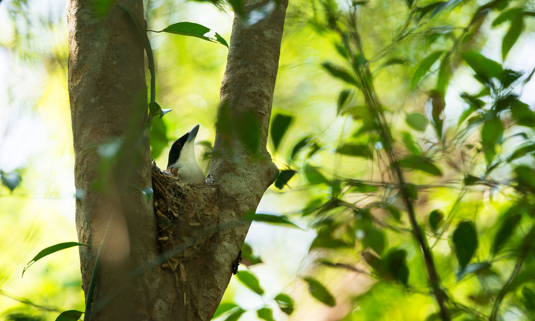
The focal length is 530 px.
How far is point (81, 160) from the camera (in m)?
0.41
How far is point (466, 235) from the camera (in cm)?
33.3
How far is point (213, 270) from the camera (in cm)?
46.7
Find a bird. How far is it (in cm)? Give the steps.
Pixel: (185, 159)
Edges: (184, 134), (188, 181)
Size in the image = √((188 - 184)² + (181 - 134)²) = 47 px
Real size ≈ 7.5 cm
Distance from the camera = focal length × real size / size in the image = 530 × 7.5 / 47 = 84.6 cm
